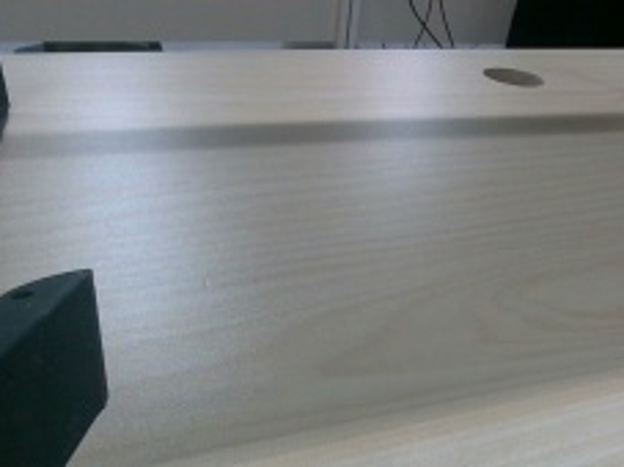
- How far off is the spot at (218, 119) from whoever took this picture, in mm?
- About 399 millimetres
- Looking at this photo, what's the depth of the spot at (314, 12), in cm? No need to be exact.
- About 159 centimetres
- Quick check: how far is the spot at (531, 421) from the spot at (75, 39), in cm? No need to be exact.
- About 150 centimetres
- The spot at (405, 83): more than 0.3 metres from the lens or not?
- Yep
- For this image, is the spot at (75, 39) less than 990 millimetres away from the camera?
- Nope
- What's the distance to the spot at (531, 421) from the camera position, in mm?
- About 195 millimetres
